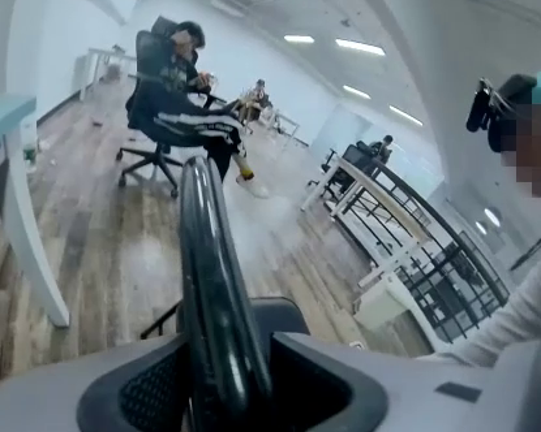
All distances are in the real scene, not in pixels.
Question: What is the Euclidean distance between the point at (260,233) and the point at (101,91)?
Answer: Approx. 3.69 m

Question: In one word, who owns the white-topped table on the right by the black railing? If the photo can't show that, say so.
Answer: Unknown

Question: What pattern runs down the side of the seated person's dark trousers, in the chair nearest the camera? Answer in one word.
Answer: Stripes

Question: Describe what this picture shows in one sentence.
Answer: A tilted wide-angle view of a bright room with a wood-look floor, where a person sits on a black swivel chair, others are further back, and part of a gripper fills the bottom of the frame.

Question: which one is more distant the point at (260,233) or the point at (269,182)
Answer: The point at (269,182)

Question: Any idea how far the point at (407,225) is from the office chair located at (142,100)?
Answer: Approx. 2.16 m

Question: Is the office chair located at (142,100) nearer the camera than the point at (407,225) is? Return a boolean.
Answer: True

